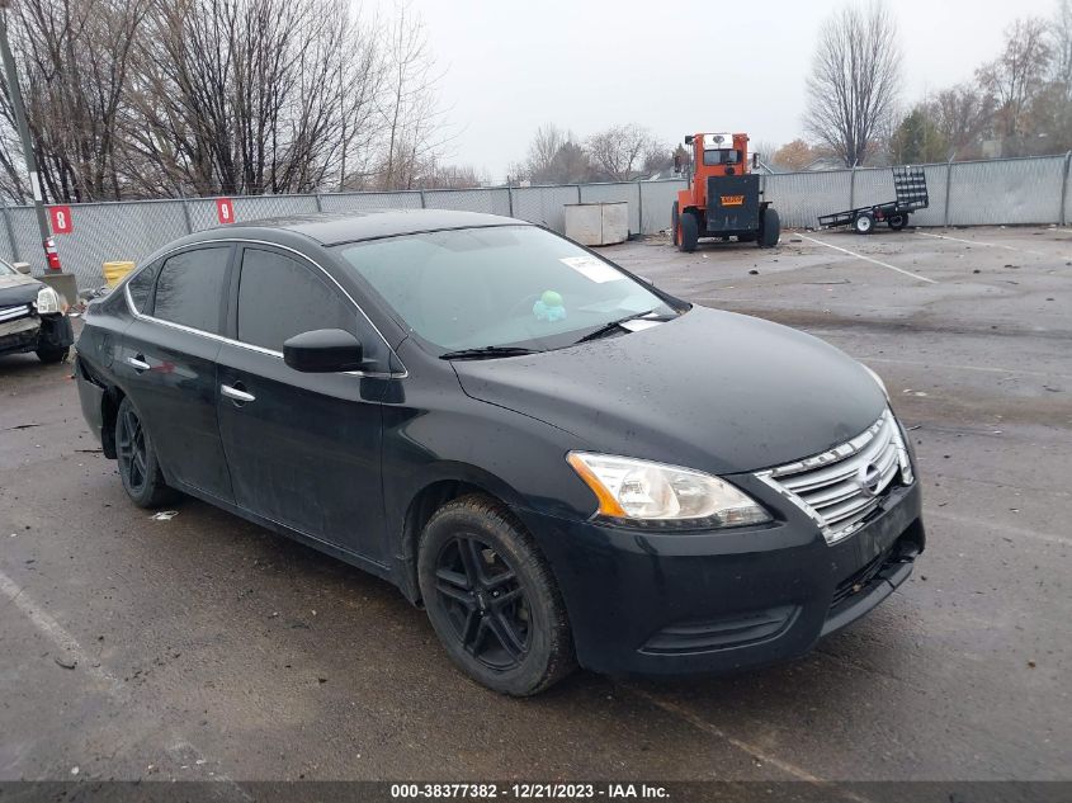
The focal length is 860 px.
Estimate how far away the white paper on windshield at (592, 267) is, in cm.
421.9
